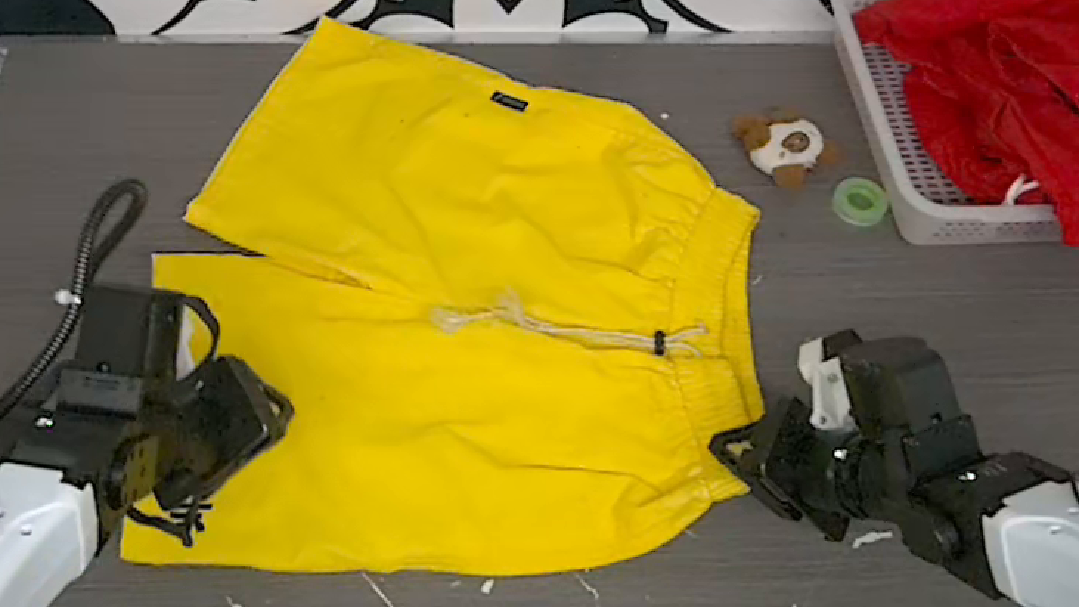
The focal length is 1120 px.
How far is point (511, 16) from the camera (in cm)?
127.4
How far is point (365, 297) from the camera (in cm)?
102.2
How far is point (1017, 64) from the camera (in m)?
1.09
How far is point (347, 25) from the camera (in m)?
1.26
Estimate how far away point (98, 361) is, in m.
0.66
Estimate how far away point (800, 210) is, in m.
1.09
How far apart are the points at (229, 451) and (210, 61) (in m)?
0.59
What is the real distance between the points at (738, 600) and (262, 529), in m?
0.38
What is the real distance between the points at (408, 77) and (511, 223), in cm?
22.7
